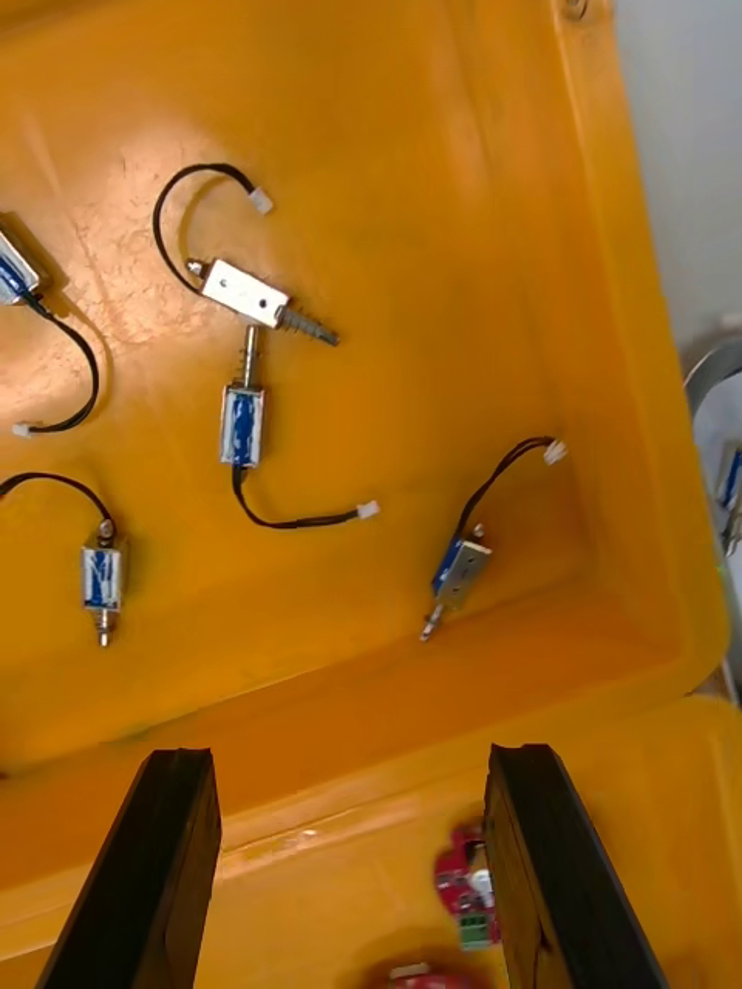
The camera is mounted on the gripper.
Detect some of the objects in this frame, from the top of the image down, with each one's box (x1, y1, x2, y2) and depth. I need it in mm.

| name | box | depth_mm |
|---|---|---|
| small metal solenoid | [186, 258, 339, 346] | 213 |
| small metal solenoid | [220, 325, 264, 468] | 229 |
| small metal solenoid | [82, 519, 125, 647] | 242 |
| small metal solenoid | [420, 524, 492, 641] | 251 |
| orange plastic bin | [0, 697, 742, 989] | 322 |

